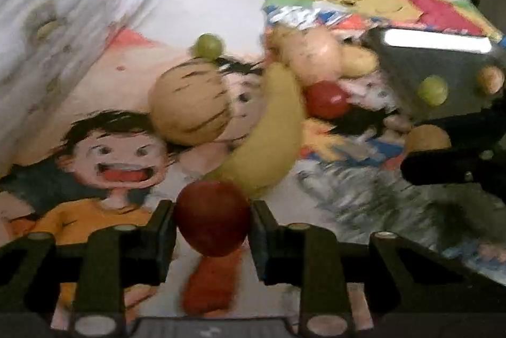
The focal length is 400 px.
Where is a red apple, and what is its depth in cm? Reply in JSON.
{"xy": [211, 215], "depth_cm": 14.3}
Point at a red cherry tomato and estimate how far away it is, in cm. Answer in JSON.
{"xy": [327, 100], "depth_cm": 28.1}
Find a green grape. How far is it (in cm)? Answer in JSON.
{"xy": [434, 88], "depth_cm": 30.8}
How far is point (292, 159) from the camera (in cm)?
22.7
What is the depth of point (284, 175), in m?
0.224
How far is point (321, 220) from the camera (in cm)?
20.7
